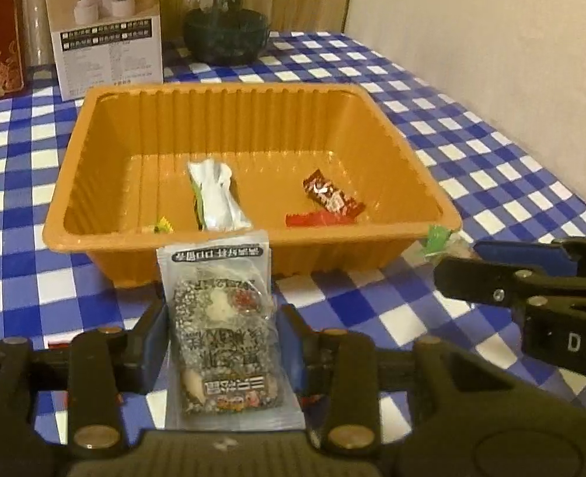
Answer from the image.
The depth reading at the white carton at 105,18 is 16.4 inches.
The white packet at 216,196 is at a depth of 13.0 inches.
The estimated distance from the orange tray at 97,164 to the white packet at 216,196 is 3.9 inches.
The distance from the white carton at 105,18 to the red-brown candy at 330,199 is 12.9 inches.
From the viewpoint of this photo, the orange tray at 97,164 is 12.3 inches away.
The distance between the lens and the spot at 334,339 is 4.0 inches.
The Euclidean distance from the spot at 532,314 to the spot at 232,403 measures 4.1 inches.
